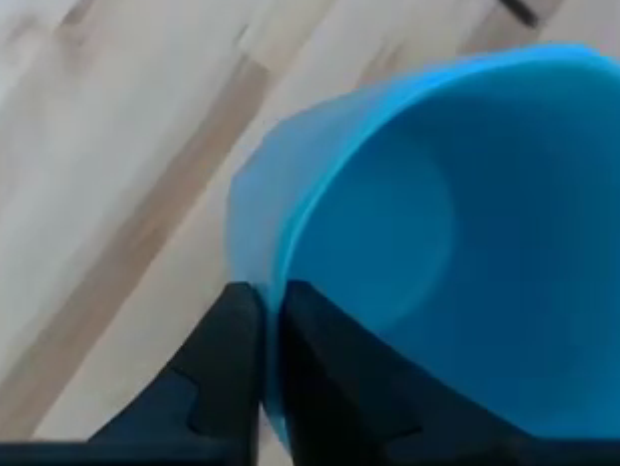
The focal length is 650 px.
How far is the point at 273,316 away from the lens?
96 mm

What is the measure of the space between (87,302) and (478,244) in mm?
279

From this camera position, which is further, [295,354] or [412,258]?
[412,258]

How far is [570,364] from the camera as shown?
0.486 ft

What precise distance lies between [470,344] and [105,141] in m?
0.289

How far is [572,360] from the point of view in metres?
0.148

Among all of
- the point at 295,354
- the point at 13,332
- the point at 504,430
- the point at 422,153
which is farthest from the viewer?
the point at 13,332

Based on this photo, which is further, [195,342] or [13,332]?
[13,332]

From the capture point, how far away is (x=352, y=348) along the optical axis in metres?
0.082

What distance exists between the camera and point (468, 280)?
17.9 cm

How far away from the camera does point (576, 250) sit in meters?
0.152

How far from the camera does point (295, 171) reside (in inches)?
4.37

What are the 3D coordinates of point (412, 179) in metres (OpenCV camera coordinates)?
(0.027, -0.015, 0.184)

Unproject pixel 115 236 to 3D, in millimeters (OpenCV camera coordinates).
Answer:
(-121, 2, 393)

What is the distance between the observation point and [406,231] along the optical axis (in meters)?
0.188

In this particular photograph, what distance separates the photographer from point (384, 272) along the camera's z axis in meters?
0.190

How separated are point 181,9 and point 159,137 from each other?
0.085 m

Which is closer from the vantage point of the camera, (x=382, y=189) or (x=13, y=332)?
(x=382, y=189)

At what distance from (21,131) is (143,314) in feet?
0.445

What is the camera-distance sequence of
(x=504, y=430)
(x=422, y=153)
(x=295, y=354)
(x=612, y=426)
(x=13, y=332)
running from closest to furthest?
(x=504, y=430)
(x=295, y=354)
(x=612, y=426)
(x=422, y=153)
(x=13, y=332)

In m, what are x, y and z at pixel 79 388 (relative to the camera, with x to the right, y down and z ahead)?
(-0.142, 0.096, 0.387)

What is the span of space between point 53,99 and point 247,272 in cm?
31.2

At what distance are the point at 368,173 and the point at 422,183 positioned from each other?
0.015 meters
